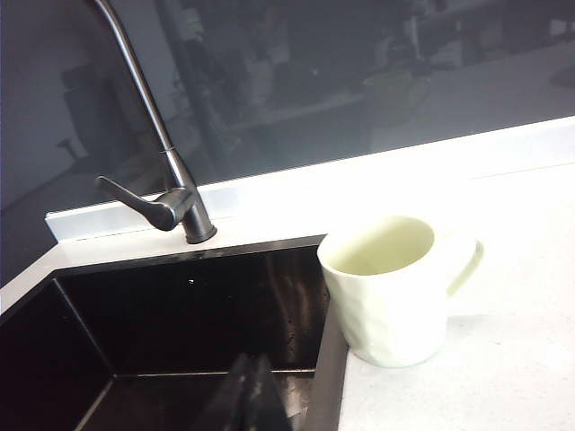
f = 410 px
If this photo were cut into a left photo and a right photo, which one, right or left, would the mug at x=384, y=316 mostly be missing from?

Left.

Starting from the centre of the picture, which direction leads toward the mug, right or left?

Right.

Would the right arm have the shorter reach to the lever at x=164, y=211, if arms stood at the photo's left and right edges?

No.

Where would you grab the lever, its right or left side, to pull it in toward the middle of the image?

Right.

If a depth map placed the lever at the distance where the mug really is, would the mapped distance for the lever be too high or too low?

Too low.

